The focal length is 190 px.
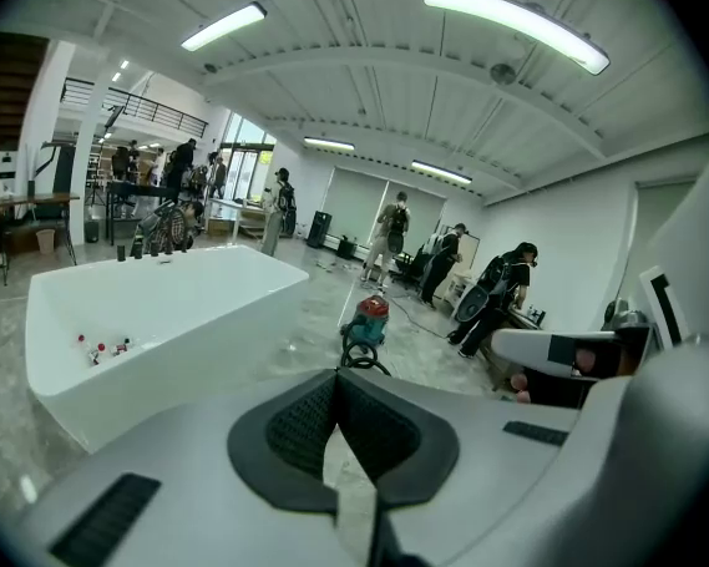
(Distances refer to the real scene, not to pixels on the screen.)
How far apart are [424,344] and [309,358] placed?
147.2cm

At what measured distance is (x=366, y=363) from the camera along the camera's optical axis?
1525 mm

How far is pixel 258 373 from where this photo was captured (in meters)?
1.088

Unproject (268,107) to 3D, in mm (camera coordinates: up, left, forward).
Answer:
(3452, 1600, 2620)

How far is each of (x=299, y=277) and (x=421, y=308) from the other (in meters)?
2.745

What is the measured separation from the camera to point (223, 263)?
1.069m

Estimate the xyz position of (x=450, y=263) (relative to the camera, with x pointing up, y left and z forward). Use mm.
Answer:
(383, -1893, 3546)

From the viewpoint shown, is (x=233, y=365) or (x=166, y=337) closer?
(x=166, y=337)

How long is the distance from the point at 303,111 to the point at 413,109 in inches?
81.37

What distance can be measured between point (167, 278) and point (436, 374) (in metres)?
2.257

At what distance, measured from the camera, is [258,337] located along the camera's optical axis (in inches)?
38.28

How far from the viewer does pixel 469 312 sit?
2.120 metres

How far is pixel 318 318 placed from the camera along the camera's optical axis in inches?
78.76

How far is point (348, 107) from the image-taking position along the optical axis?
7.961 ft

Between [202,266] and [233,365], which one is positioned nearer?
[233,365]

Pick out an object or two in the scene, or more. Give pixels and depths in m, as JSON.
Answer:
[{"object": "canister", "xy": [368, 323], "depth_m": 1.715}]

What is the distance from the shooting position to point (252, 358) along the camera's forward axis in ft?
3.189

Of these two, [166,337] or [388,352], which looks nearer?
[166,337]
